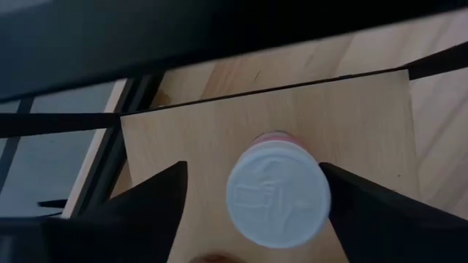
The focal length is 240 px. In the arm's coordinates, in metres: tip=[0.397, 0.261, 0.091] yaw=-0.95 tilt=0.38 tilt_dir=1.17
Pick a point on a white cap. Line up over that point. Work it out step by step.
White cap: pixel (278, 201)
Spot straight below the gripper: (257, 174)
Offset right in the image ≈ 0.010 m
Offset up in the image ≈ -0.005 m
Image right, in the arm's axes = (cos(yaw), sin(yaw)) = (cos(-0.95), sin(-0.95)) = (0.582, -0.813)
Image up, in the arm's axes = (-sin(yaw), cos(yaw)) = (0.813, 0.582)
Move = offset right × image right + offset up × image up = 0.010 × (0.582, -0.813) + (-0.005) × (0.813, 0.582) = (0.002, -0.011) m
Target = tip + move = (0.397, 0.261) + (0.002, -0.011) = (0.399, 0.250) m
Length of the move = √(0.002² + (-0.011)²) = 0.011 m
Lined up to begin with (within 0.02 m)? 0.011 < 0.02, so yes
